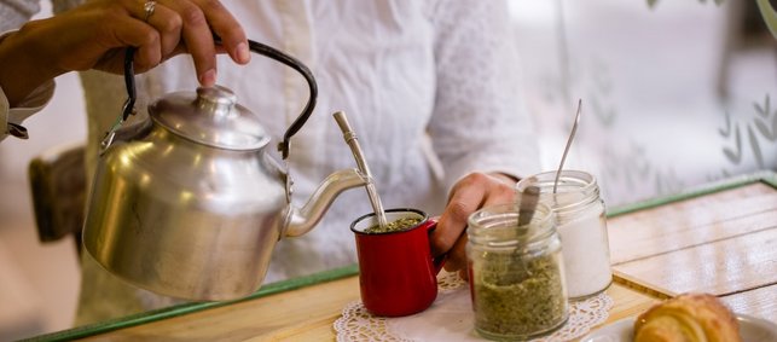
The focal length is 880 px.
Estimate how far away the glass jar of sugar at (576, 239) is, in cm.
91.4
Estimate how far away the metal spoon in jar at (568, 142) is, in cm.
92.9
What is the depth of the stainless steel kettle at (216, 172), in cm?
84.1
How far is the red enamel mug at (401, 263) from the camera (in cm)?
92.4
